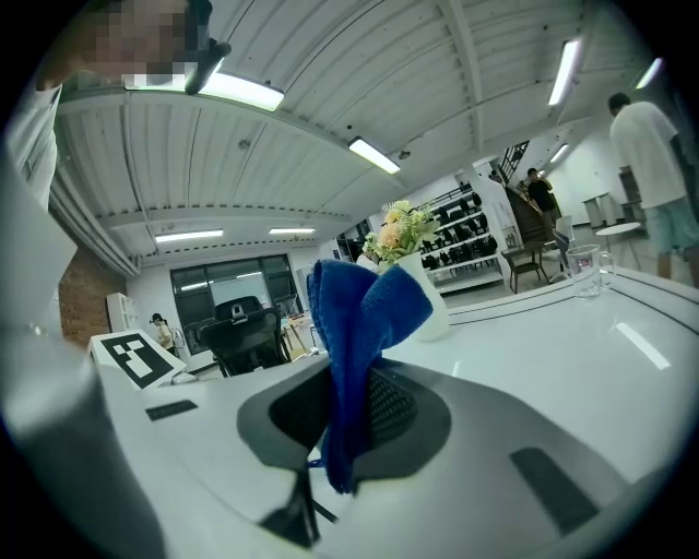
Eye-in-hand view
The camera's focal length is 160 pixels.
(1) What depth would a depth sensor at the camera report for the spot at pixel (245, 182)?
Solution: Roughly 6.6 ft
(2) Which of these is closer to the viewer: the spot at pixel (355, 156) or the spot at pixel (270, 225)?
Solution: The spot at pixel (355, 156)
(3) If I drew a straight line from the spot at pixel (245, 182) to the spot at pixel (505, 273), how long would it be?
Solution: Roughly 14.8 ft
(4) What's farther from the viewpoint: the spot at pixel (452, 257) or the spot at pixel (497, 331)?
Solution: The spot at pixel (452, 257)
